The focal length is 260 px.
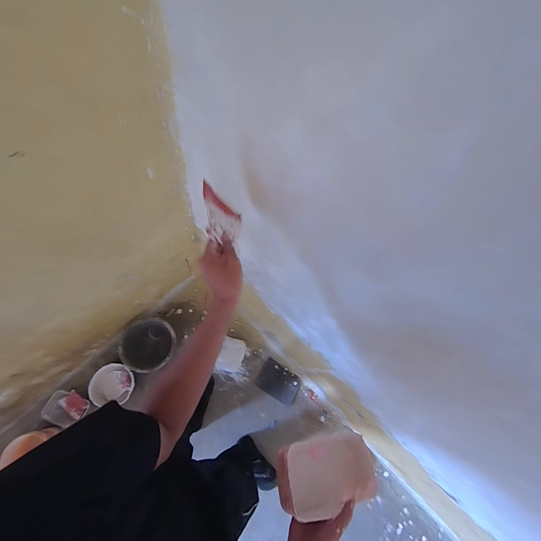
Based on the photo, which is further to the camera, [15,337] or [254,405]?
[254,405]

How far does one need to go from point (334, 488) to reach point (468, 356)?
56.9cm

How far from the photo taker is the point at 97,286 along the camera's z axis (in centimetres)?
81.2

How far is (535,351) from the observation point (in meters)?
0.65

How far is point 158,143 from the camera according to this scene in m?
0.58

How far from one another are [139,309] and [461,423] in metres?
1.31

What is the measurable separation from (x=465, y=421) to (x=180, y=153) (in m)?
1.11

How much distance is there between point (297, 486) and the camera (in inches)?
19.83

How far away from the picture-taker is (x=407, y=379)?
0.94m

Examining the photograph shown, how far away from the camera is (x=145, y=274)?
0.98 m

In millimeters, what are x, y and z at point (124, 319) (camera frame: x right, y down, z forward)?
(-670, 226, 1198)

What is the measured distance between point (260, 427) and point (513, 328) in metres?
1.13

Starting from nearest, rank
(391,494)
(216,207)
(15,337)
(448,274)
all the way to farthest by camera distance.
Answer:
(216,207) → (15,337) → (448,274) → (391,494)

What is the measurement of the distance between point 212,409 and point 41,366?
0.74 m

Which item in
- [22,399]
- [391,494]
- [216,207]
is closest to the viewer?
[216,207]

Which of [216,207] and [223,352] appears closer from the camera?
[216,207]

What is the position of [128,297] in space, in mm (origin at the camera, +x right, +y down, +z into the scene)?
(-565, 106, 1038)

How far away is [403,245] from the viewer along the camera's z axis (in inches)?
38.45

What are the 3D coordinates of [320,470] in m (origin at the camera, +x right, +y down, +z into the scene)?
(0.101, 0.401, 0.523)

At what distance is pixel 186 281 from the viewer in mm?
1365

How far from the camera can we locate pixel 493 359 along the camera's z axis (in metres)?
0.73

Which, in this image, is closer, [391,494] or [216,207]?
[216,207]

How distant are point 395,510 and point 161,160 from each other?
6.051 ft
